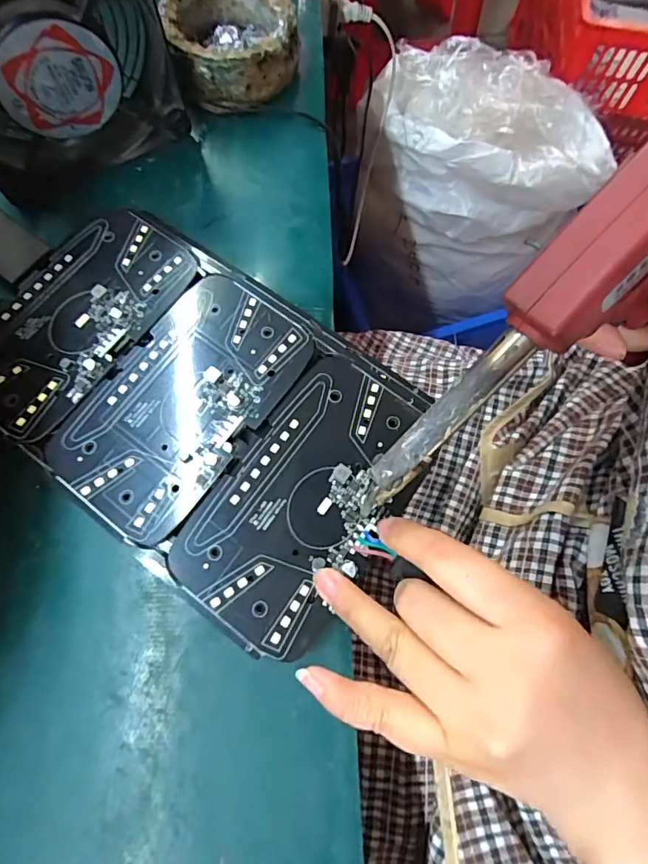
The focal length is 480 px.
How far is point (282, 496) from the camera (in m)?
0.23
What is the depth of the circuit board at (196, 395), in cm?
23.9
